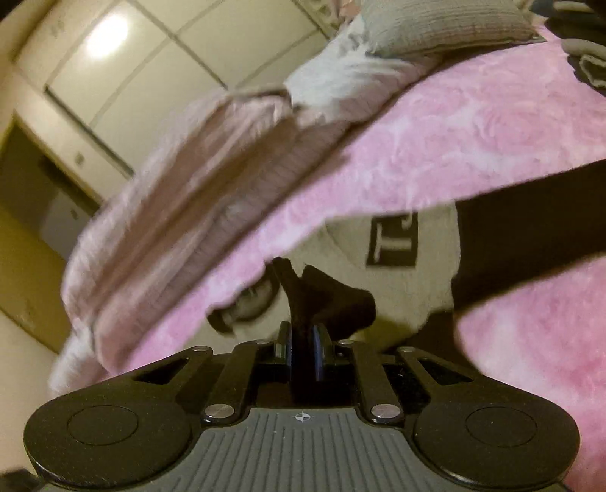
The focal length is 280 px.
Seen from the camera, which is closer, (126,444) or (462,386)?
(126,444)

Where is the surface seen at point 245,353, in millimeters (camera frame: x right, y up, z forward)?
(-17, -27, 89)

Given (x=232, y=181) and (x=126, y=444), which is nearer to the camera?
(x=126, y=444)

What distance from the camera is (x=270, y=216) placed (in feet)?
1.51

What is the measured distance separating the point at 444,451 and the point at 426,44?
1.924 ft

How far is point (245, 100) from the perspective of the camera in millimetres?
376

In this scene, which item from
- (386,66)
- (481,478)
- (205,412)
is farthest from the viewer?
(386,66)

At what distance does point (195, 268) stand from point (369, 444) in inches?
19.27

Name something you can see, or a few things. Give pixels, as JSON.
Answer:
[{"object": "grey pillow", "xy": [435, 22]}, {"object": "grey chest", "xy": [378, 298]}]

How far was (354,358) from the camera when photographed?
0.282ft

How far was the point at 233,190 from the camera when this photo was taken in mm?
440

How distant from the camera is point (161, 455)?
42 millimetres

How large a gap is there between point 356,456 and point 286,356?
52 millimetres

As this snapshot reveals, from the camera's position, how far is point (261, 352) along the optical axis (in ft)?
0.31

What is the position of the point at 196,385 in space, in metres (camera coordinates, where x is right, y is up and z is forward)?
(-0.028, -0.032, 0.070)

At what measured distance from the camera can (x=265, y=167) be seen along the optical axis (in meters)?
0.43

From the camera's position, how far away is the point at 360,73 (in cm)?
39.2

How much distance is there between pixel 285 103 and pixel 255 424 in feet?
1.49
